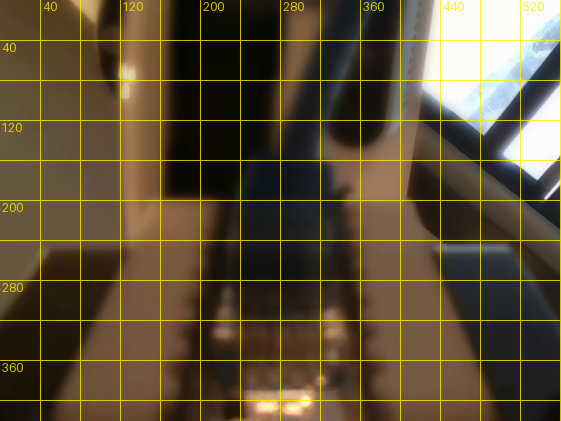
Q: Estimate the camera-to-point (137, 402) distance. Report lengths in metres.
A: Approximately 0.07 meters.
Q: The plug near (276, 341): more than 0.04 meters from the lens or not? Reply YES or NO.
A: YES.
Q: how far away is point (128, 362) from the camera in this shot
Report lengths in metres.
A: Approximately 0.08 meters.
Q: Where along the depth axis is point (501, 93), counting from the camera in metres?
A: Approximately 2.29 meters.
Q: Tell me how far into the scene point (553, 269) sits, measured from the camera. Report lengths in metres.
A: Approximately 2.06 meters.
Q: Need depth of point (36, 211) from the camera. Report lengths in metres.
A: Approximately 1.87 meters.
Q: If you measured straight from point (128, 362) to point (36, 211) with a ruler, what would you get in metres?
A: Approximately 1.87 meters.
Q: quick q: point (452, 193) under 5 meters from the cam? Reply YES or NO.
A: YES.
